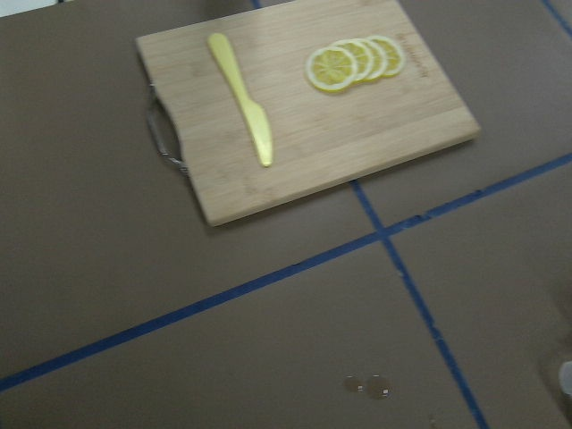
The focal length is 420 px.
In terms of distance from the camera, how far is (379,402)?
383mm

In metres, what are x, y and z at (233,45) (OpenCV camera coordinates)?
(-0.061, -0.199, 0.482)

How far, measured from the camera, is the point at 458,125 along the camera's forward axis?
1.560ft

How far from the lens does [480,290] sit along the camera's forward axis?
0.430m

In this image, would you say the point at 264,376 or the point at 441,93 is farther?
the point at 441,93

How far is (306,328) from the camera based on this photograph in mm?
399

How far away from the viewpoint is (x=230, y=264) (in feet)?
1.357

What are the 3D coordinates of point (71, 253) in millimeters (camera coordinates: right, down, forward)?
(-208, 35, 401)

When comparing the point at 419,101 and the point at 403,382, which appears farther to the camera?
the point at 419,101

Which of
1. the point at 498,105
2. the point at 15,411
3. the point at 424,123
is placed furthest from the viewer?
the point at 498,105

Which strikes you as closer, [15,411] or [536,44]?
[15,411]

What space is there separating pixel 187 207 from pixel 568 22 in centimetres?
58.3

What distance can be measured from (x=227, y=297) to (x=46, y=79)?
318 mm

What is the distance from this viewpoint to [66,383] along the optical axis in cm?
36.5

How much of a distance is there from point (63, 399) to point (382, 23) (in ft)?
1.742

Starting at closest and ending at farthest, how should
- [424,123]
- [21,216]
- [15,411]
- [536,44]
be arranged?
[15,411]
[21,216]
[424,123]
[536,44]

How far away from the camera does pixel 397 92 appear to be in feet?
1.581

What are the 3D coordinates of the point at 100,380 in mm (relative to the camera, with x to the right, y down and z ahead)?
(-165, 145, 369)

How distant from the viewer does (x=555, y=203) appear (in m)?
0.476

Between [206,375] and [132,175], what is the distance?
215mm

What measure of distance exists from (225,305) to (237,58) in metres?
0.277

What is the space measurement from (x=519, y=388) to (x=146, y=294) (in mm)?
370

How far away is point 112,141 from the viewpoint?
44.4 centimetres
